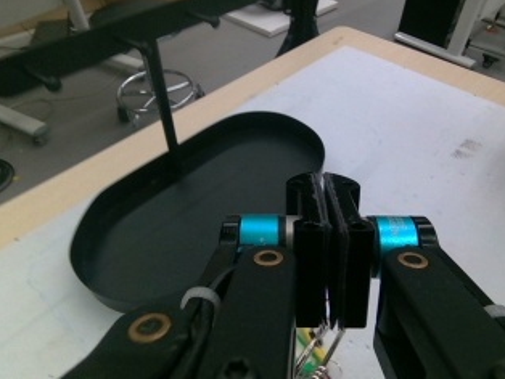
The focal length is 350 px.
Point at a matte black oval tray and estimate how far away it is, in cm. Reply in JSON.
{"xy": [145, 238], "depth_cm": 35.2}
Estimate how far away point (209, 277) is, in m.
0.07
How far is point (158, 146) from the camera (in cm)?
48.0
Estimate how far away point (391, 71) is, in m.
0.62
